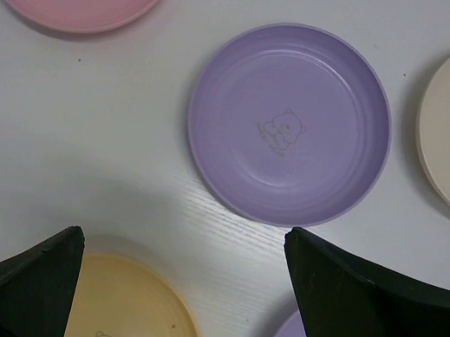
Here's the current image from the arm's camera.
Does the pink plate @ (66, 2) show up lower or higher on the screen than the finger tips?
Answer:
Higher
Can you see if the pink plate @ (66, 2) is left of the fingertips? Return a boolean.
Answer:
True
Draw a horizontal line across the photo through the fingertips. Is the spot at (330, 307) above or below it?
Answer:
Below
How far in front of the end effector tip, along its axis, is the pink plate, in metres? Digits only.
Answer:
0.286
